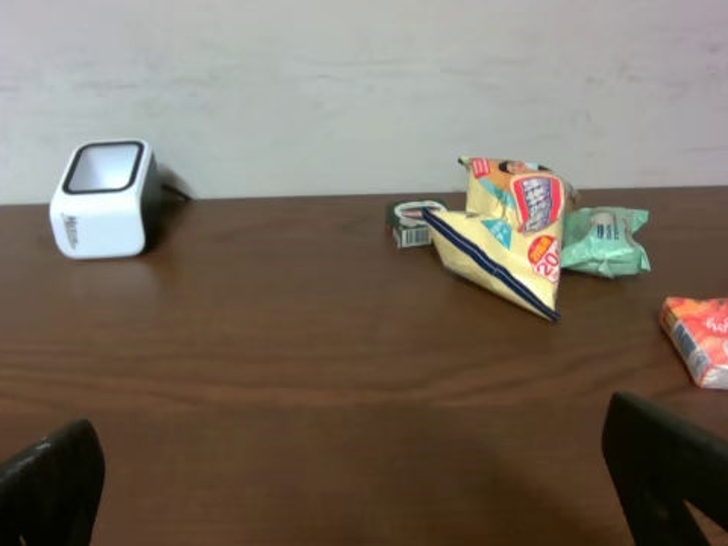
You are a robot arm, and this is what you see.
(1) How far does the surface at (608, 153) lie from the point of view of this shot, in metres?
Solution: 0.601 metres
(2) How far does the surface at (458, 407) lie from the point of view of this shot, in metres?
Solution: 0.321 metres
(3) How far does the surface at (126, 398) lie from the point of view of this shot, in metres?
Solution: 0.326 metres
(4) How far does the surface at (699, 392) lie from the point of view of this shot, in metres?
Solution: 0.331 metres
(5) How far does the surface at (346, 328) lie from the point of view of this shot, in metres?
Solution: 0.391 metres
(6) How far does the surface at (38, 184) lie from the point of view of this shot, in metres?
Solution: 0.591 metres
